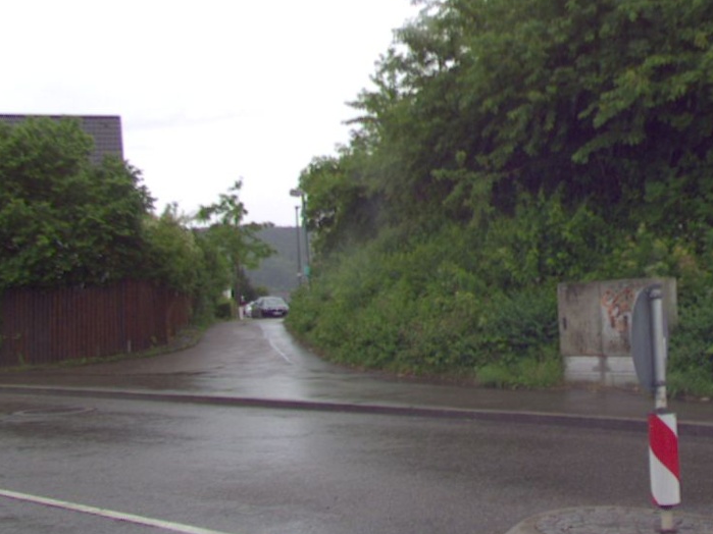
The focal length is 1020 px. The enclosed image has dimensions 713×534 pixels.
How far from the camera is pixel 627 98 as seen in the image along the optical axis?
15.4m

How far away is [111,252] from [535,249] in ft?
35.9

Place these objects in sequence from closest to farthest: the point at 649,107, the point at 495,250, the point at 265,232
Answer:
the point at 649,107
the point at 495,250
the point at 265,232

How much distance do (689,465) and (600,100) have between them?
6.28 meters

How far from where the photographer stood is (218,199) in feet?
158

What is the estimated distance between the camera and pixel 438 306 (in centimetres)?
1806

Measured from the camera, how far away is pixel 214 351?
25.7 m

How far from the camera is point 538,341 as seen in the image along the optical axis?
16.0 metres

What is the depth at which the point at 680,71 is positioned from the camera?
15.9m

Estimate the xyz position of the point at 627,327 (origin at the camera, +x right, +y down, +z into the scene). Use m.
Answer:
(4.01, 0.87, 14.62)

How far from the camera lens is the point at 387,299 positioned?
2061 centimetres

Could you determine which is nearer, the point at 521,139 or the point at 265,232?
the point at 521,139

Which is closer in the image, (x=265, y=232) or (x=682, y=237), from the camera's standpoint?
(x=682, y=237)

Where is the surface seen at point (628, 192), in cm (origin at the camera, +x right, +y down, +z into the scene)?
(477, -129, 1737)

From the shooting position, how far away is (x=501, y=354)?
53.2ft

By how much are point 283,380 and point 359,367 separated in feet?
4.99

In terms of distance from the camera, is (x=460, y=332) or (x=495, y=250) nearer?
(x=460, y=332)

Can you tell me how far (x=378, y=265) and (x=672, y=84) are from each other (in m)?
9.55

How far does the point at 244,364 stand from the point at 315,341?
73.6 inches

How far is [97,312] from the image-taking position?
24359mm

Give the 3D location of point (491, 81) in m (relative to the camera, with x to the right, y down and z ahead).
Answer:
(2.35, -3.13, 17.52)

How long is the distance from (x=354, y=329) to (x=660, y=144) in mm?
6860

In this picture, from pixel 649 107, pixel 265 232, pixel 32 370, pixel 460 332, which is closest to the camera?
pixel 649 107
